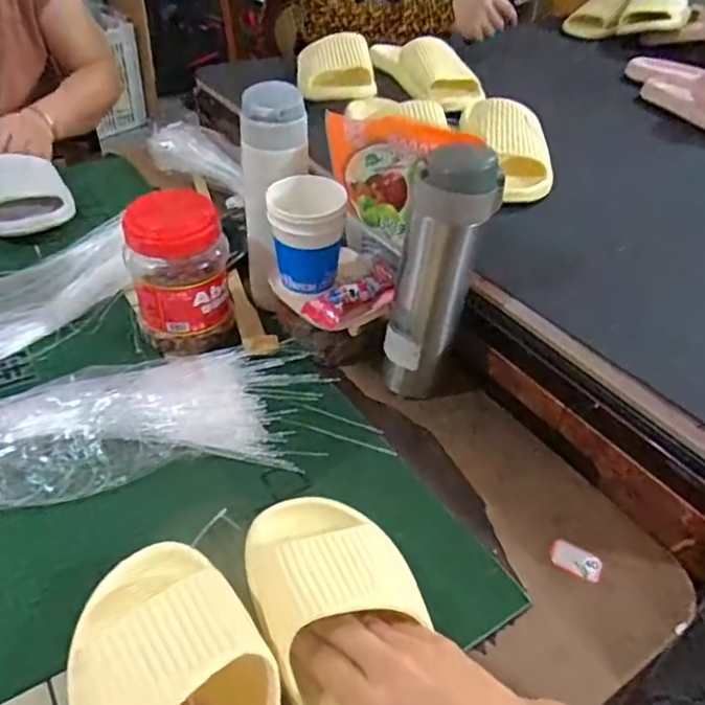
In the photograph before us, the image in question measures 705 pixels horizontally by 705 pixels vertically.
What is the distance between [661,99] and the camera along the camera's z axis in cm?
96.6

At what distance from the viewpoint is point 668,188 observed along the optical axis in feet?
3.30

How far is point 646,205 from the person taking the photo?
104.9 cm

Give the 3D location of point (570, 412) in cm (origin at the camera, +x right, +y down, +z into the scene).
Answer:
(18.3, 5.0, 52.6)

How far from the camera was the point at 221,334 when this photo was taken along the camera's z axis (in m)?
0.63

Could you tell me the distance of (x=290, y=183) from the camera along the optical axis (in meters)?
0.56

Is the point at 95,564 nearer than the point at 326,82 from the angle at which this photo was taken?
Yes

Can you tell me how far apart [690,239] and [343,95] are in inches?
23.65

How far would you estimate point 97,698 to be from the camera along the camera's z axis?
357mm

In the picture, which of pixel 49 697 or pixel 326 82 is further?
pixel 326 82

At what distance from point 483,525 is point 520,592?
0.06 metres

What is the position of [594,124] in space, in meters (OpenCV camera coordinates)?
(0.428, -0.402, 1.107)

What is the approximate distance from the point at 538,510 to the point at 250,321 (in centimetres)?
38.3

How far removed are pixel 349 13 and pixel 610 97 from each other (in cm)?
47.8

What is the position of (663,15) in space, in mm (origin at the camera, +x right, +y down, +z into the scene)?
(569, -617, 1145)

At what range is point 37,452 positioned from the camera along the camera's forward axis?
502mm

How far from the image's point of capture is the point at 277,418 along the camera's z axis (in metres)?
0.54

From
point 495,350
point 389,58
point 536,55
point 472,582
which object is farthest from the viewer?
point 536,55

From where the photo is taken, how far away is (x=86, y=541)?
0.48 meters

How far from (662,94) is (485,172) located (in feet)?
2.16

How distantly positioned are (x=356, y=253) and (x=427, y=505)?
29.1cm

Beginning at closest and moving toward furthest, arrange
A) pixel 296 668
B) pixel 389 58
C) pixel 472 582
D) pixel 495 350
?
pixel 296 668 < pixel 472 582 < pixel 495 350 < pixel 389 58
